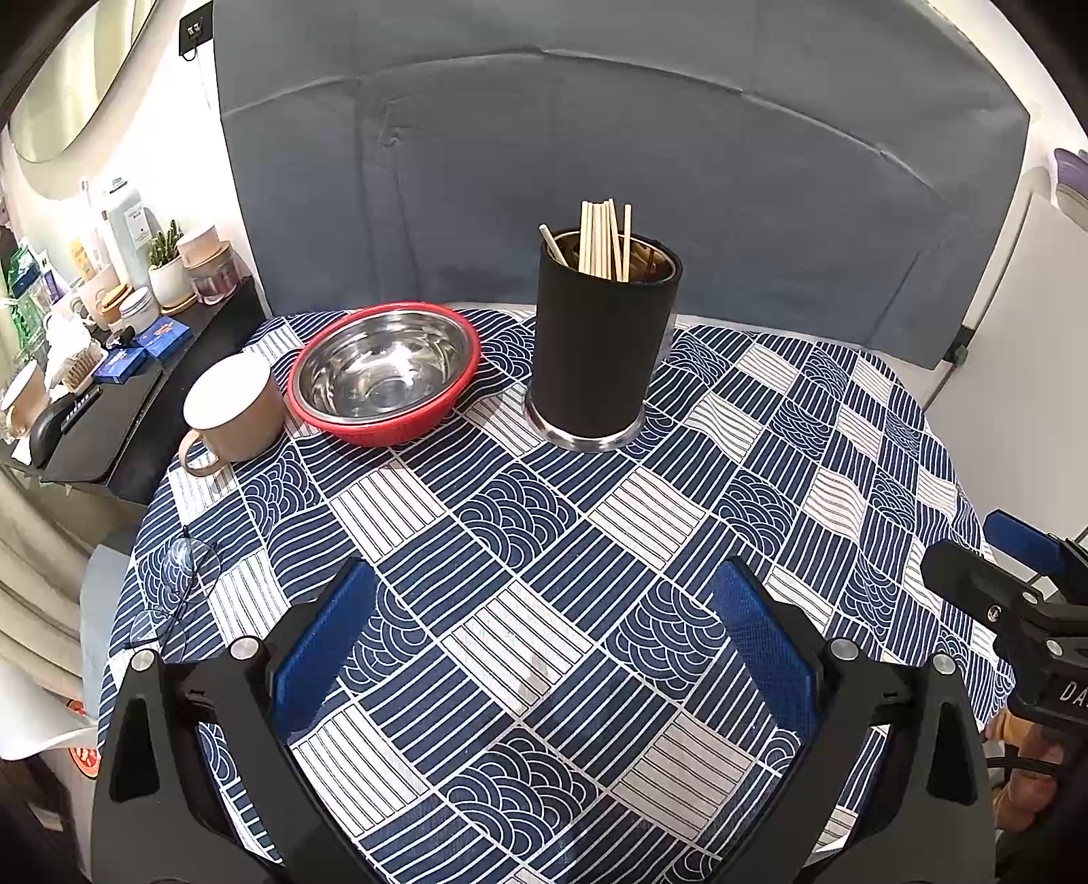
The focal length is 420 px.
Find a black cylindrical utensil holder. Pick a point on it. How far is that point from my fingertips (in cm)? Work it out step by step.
Where the fingertips would meet: pixel (541, 552), depth ~ 13.1 cm
Black cylindrical utensil holder: pixel (599, 347), depth ~ 30.2 cm
Ahead = object depth - fingertip depth = 30.2 - 13.1 = 17.1 cm
Right of the fingertips ~ 4.2 cm
Down from the fingertips ~ -10.5 cm
Distance = sqrt(ahead**2 + right**2 + down**2) = sqrt(17.1**2 + 4.2**2 + (-10.5)**2) = 20.5 cm
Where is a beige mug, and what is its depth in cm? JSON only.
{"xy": [234, 415], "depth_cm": 28.7}
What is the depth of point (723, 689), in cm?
24.0
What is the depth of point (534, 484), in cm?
34.3
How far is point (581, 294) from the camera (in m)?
0.273
